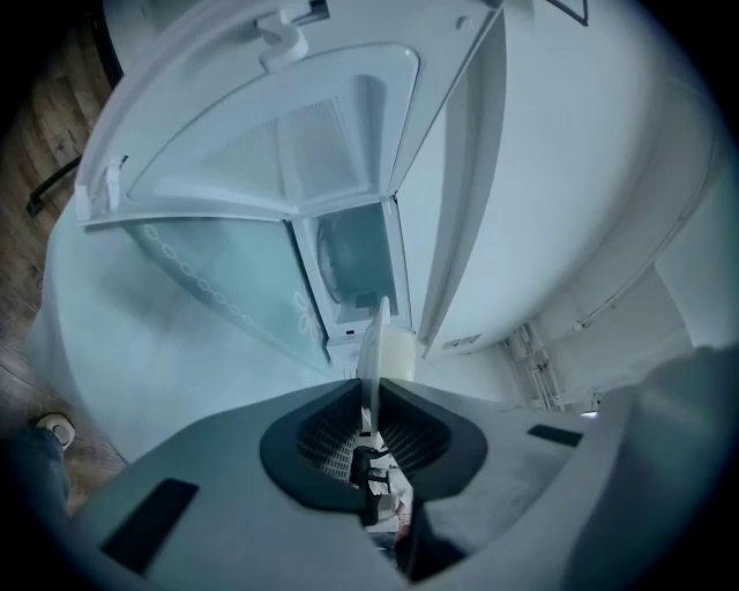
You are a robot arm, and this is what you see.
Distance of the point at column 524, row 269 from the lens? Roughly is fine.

110 centimeters

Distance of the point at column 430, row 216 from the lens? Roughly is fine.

87 centimeters

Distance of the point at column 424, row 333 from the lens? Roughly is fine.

221 centimeters

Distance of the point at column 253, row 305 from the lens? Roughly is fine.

25 centimeters

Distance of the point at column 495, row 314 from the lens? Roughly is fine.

171 centimeters

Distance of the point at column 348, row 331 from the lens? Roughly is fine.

48 centimeters

